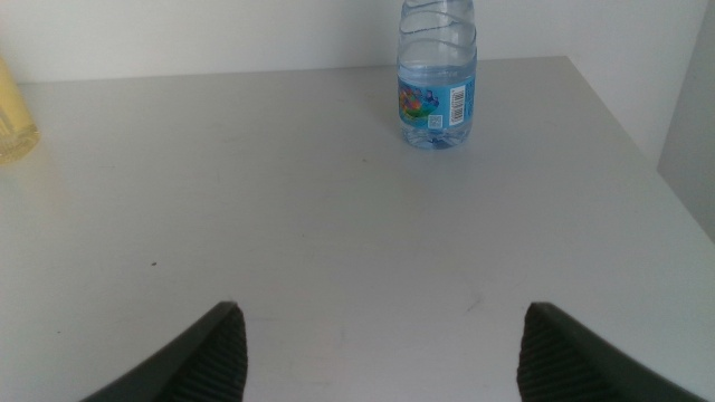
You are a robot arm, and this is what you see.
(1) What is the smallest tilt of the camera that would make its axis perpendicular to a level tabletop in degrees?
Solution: 53°
